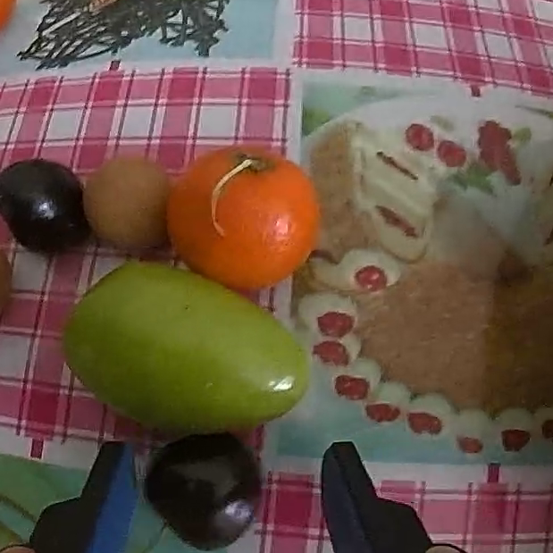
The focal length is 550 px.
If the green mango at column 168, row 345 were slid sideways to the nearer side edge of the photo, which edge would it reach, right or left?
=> left
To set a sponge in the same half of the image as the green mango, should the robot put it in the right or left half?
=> left
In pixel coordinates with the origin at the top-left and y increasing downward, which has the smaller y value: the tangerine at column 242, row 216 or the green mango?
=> the tangerine
